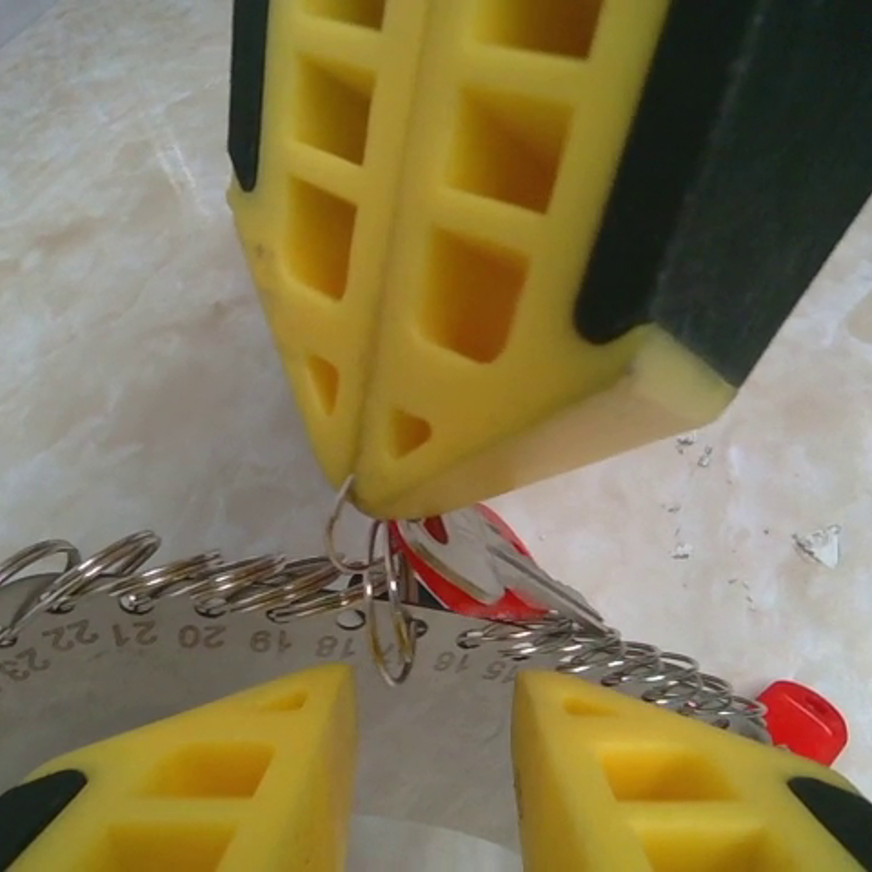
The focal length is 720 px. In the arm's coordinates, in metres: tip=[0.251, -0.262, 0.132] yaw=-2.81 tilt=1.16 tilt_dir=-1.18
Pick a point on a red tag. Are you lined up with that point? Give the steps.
Red tag: pixel (807, 725)
Going straight down, the gripper lands at: (492, 867)
Offset right in the picture: about 0.083 m
Offset up in the picture: about 0.027 m
Picture right, in the arm's axes = (cos(yaw), sin(yaw)) = (cos(-2.81), sin(-2.81)) = (-0.946, -0.326)
Picture up, in the arm's axes = (-sin(yaw), cos(yaw)) = (0.326, -0.946)
Move = offset right * picture right + offset up * picture up = 0.083 * (-0.946, -0.326) + 0.027 * (0.326, -0.946) = (-0.070, -0.053) m
Target = tip + move = (0.251, -0.262) + (-0.070, -0.053) = (0.181, -0.315) m
Length of the move = sqrt((-0.070)^2 + (-0.053)^2) = 0.088 m
Lined up (within 0.02 m)? 0.088 >= 0.02, so no
